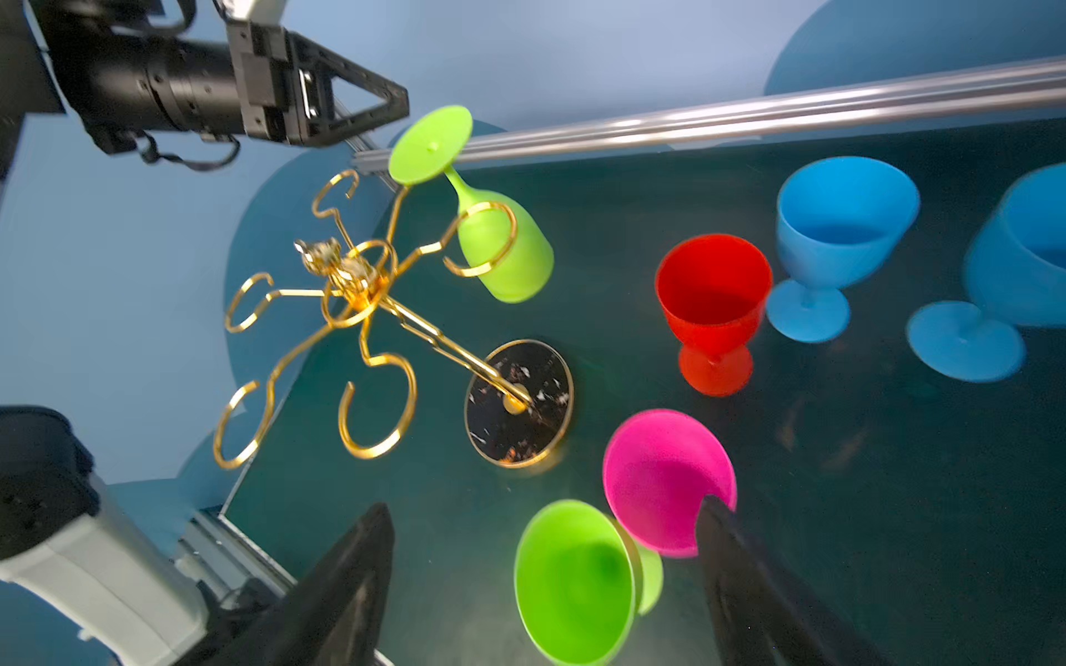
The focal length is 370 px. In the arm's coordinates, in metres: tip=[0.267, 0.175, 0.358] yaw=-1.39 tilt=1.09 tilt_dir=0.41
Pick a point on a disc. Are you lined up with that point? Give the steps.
Disc: at (512, 440)
Where the gripper would land if lowered vertically: (649, 544)
Offset right in the picture ≈ -0.170 m
Offset up in the picture ≈ 0.110 m
Picture right, in the arm's axes = (cos(yaw), sin(yaw)) = (cos(-1.39), sin(-1.39)) = (0.180, -0.984)
Picture up, in the arm's axes = (-sin(yaw), cos(yaw)) = (0.984, 0.180)
Move = offset right * picture right + offset up * picture up = -0.170 * (0.180, -0.984) + 0.110 * (0.984, 0.180) = (0.078, 0.187) m
New position = tip + move = (0.267, 0.175) + (0.078, 0.187) = (0.345, 0.362) m
Length of the move = sqrt(0.078^2 + 0.187^2) = 0.203 m
Lined up (within 0.02 m)? 0.203 >= 0.02, so no
